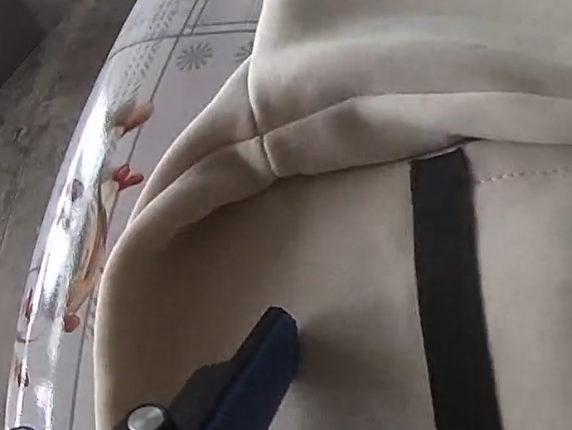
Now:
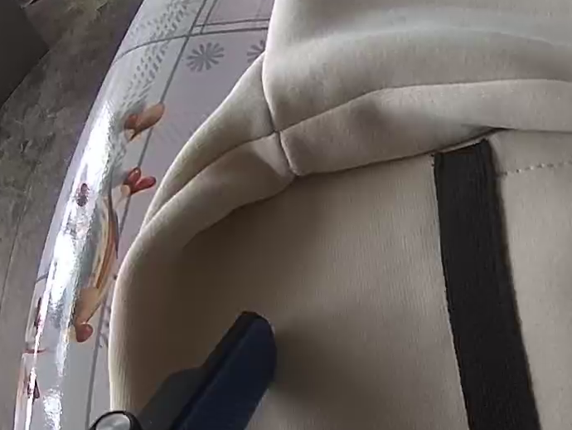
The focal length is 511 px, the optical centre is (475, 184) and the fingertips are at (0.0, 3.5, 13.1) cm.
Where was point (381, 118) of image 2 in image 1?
[361, 124]
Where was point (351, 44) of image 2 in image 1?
[335, 50]
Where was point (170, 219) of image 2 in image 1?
[155, 216]
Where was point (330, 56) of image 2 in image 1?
[313, 62]
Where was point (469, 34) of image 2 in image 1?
[450, 44]
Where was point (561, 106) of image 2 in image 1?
[534, 119]
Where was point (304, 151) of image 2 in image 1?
[285, 154]
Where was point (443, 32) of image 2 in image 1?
[424, 42]
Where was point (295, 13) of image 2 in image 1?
[281, 18]
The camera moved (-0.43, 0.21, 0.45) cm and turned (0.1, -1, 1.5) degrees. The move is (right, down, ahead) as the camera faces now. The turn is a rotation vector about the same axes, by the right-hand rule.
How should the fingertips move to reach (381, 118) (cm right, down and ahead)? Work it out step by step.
Match in image 1: (361, 124)
Lens distortion: too large to triangulate
Estimated depth ≈ 12.8 cm
Right of the camera = (x - centre x) × depth / focal length = (381 - 475) × 12.8 / 511 = -2.4 cm
Down from the camera = (y - centre y) × depth / focal length = (118 - 184) × 12.8 / 511 = -1.7 cm
Offset = (right, down, depth) - fingertips = (-2.4, -1.7, 12.8) - (0.0, 3.5, 13.1) = (-2.4, -5.2, -0.3) cm
Between the fingers? no
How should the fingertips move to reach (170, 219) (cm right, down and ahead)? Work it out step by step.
Match in image 1: (155, 216)
Lens distortion: too large to triangulate
Estimated depth ≈ 10.9 cm
Right of the camera ≈ -7.5 cm
Down from the camera ≈ 0.9 cm
Offset = (right, down, depth) - fingertips = (-7.5, 0.9, 10.9) - (0.0, 3.5, 13.1) = (-7.5, -2.6, -2.2) cm
Between the fingers? no
